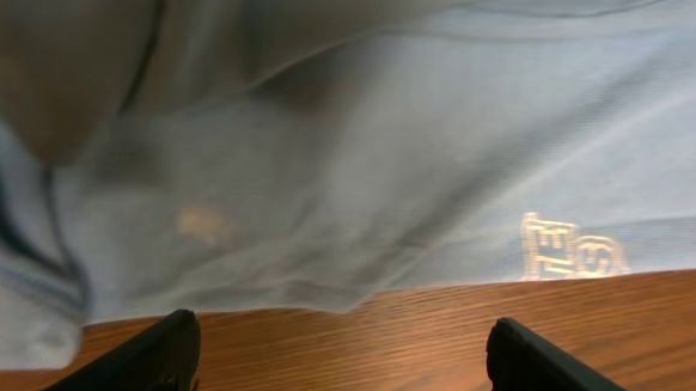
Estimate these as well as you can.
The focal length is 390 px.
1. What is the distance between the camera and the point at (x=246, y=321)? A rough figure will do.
approximately 15 centimetres
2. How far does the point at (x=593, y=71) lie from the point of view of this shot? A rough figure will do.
approximately 11 centimetres
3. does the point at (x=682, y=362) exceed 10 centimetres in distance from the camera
yes
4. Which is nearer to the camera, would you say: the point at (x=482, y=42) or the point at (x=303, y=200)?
the point at (x=482, y=42)
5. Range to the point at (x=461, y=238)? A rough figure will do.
approximately 14 centimetres
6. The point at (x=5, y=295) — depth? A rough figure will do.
approximately 14 centimetres
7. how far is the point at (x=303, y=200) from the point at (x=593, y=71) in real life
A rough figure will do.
approximately 10 centimetres
